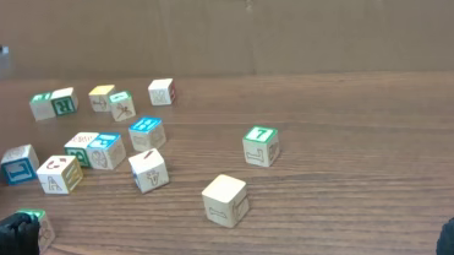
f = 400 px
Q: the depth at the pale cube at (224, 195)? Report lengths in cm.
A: Roughly 34.5 cm from the viewpoint.
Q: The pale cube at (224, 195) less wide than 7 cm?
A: yes
